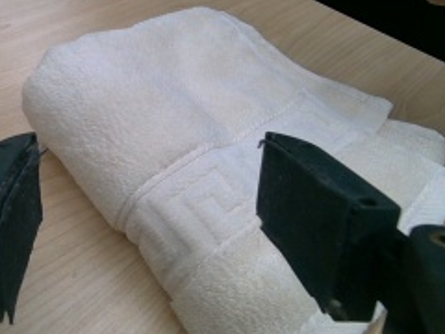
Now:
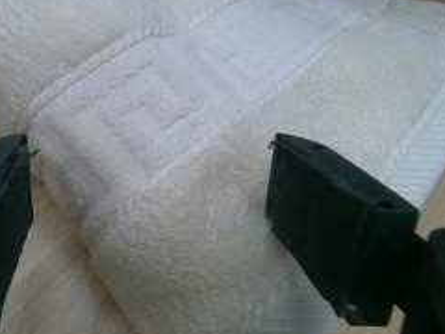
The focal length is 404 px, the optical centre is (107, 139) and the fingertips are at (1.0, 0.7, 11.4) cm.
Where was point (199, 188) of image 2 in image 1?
[252, 253]
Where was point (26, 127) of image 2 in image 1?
[132, 206]
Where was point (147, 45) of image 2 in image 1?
[212, 154]
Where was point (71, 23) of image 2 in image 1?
[162, 137]
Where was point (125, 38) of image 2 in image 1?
[198, 149]
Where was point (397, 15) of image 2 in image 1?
[389, 134]
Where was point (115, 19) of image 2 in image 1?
[191, 136]
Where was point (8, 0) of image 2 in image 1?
[120, 121]
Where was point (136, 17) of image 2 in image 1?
[204, 134]
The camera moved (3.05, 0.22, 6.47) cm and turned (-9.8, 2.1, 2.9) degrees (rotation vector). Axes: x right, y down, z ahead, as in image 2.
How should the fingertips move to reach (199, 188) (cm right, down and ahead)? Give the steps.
Match in image 1: (252, 253)
Lens distortion: small
With the camera's turn undone = (252, 253) rotated by (9.8, -2.1, -2.9) degrees = (235, 174)
Parallax in x = 235 - 199 = 36 px
Pixels from centre = 235 - 107 = 128 px
Depth = (focal length * move right - pixels from centre * move ahead) / parallax = (404 * 3.05 - 128 * 6.47) / 36 = (1232.2 - 828.16) / 36 = 404.04 / 36 = 11.2 cm
Right of the camera = (x - centre x) * depth / focal length = (199 - 107) * 11.2 / 404 = 2.6 cm
Down from the camera = (y - centre y) * depth / focal length = (188 - 139) * 11.2 / 404 = 1.4 cm
From the fingertips = (right, down, depth) - fingertips = (2.6, 1.4, 11.2) - (1.0, 0.7, 11.4) = (1.6, 0.7, -0.2) cm
Is that point where the fingertips would close? yes
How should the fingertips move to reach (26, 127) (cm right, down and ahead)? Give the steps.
Match in image 1: (132, 206)
Lens distortion: small
With the camera's turn undone = (132, 206) rotated by (9.8, -2.1, -2.9) degrees = (118, 135)
Parallax in x = 118 - 26 = 92 px
Pixels from centre = 118 - 107 = 11 px
Depth = (focal length * move right - pixels from centre * move ahead) / parallax = (404 * 3.05 - 11 * 6.47) / 92 = (1232.2 - 71.17) / 92 = 1161.03 / 92 = 12.6 cm
Right of the camera = (x - centre x) * depth / focal length = (26 - 107) * 12.6 / 404 = -2.5 cm
Down from the camera = (y - centre y) * depth / focal length = (127 - 139) * 12.6 / 404 = -0.4 cm
From the fingertips = (right, down, depth) - fingertips = (-2.5, -0.4, 12.6) - (1.0, 0.7, 11.4) = (-3.5, -1.1, 1.2) cm
Is that point where the fingertips would close? no
